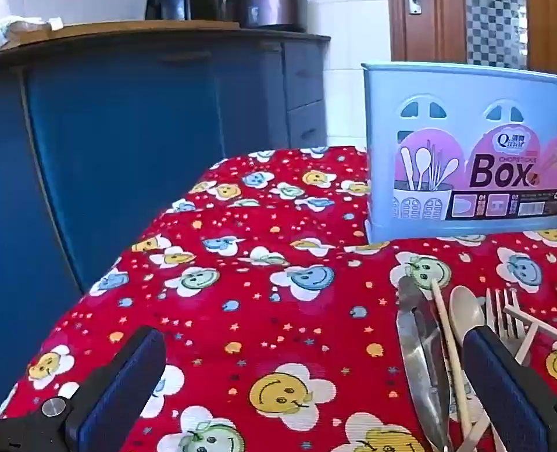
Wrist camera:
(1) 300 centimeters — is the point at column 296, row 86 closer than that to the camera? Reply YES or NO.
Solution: YES.
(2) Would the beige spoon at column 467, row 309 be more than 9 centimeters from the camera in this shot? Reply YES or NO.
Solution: YES.
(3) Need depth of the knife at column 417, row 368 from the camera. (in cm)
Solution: Somewhere near 15.6 centimeters.
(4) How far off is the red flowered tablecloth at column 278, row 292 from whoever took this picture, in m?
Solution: Close to 0.213 meters.
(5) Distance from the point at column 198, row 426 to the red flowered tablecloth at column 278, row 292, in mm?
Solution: Around 96 millimeters, point to point.
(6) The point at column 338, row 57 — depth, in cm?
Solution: About 137.5 centimeters.
